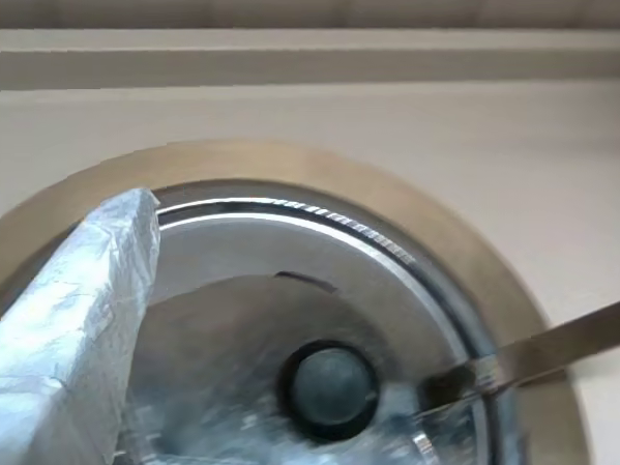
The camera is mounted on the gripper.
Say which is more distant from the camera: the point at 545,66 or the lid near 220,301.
For the point at 545,66 versus the lid near 220,301, the deeper object is the point at 545,66.
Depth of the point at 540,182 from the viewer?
The point at 540,182 is at a depth of 363 mm.
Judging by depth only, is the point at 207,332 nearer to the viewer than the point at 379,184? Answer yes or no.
Yes.
